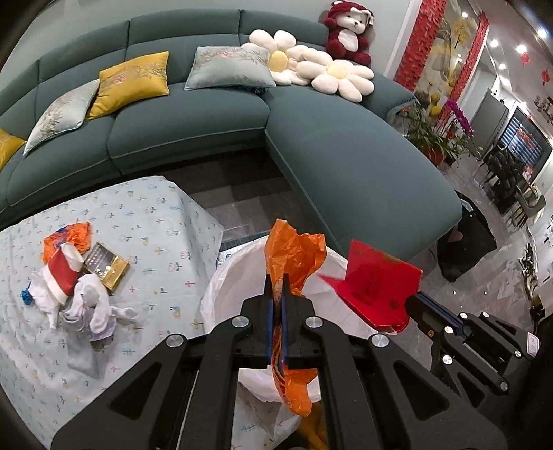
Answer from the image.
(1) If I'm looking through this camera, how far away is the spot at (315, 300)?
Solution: I'd estimate 0.421 metres.
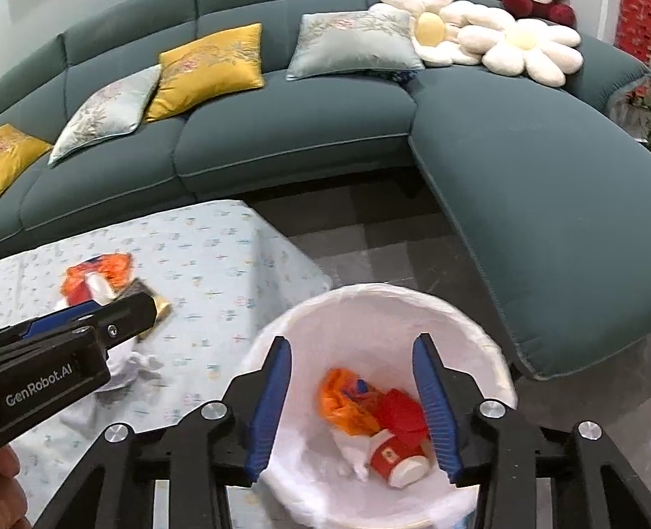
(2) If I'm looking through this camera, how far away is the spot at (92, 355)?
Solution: I'd estimate 0.087 metres.
